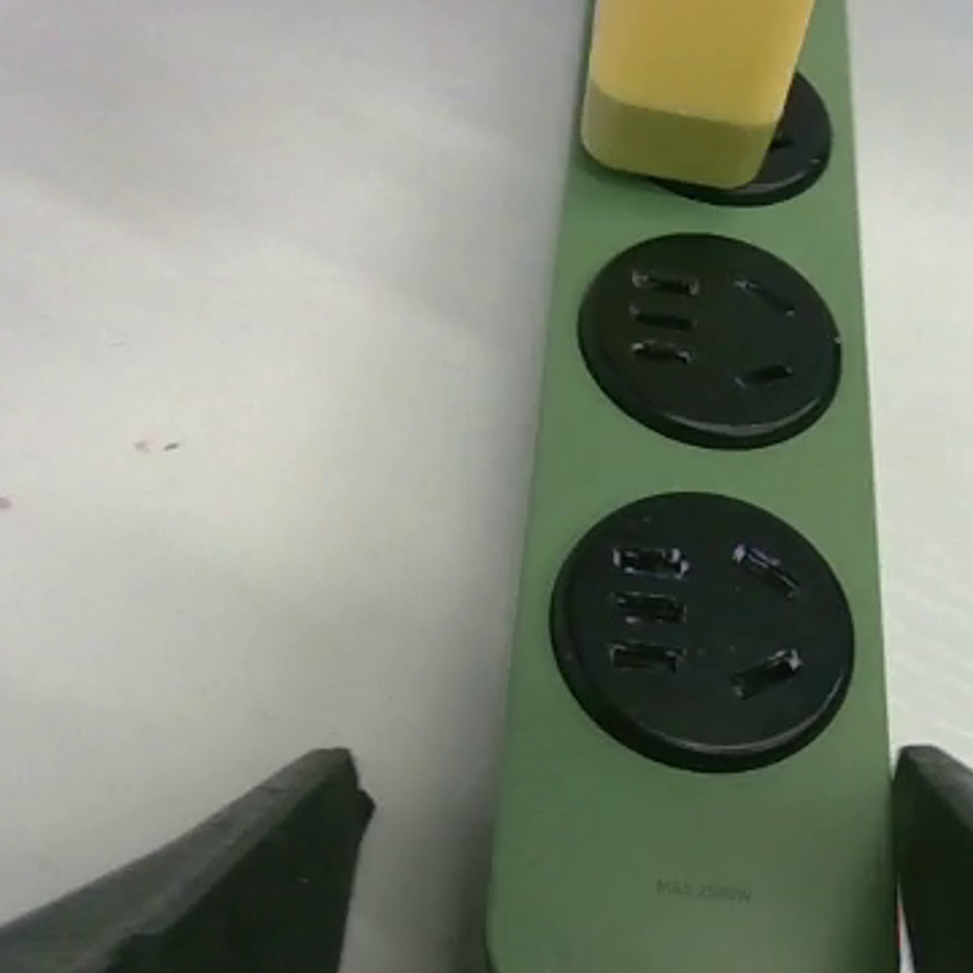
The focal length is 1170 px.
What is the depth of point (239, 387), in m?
0.181
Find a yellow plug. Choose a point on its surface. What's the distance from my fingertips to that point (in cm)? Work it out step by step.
Where the fingertips would meet: pixel (624, 774), depth ≈ 14.9 cm
Yellow plug: pixel (698, 71), depth ≈ 15.4 cm
Forward = object depth − fingertip depth = 15.4 − 14.9 = 0.5 cm
Right of the fingertips ≈ 1.0 cm
Down from the fingertips ≈ -9.2 cm
Straight-line distance = √(forward² + right² + down²) = √(0.5² + 1.0² + (-9.2)²) = 9.3 cm
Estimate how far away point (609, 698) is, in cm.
13.3
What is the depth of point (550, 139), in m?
0.216
